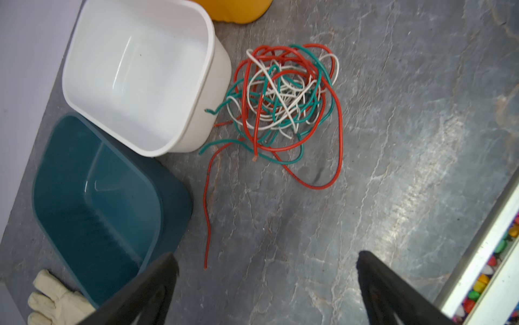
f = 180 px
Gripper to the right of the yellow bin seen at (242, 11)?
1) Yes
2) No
1) Yes
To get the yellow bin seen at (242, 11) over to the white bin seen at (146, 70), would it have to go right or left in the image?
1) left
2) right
1) left
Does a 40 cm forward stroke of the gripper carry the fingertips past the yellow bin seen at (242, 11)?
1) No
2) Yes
2) Yes
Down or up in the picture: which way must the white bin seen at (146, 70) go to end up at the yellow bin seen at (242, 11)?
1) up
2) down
1) up
